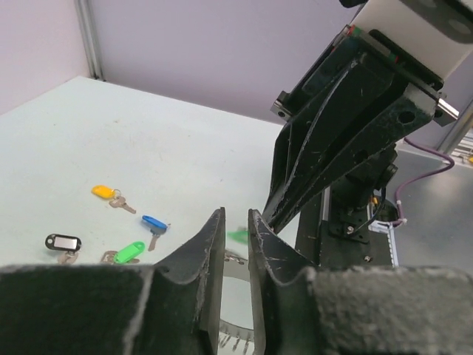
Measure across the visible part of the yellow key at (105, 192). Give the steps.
True size ≈ 4.3 cm
Opposite edges: (93, 187), (114, 196)
Size in the image = sqrt((114 - 93)^2 + (196 - 187)^2) = 23 px
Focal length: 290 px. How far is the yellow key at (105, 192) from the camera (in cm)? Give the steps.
Depth = focal length * true size / size in the image = 290 * 4.3 / 23 = 54.2 cm
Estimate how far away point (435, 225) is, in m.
0.552
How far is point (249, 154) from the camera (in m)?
0.655
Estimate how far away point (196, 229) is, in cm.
48.0
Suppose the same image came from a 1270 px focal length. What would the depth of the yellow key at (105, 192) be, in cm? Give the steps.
Depth = focal length * true size / size in the image = 1270 * 4.3 / 23 = 237.4 cm
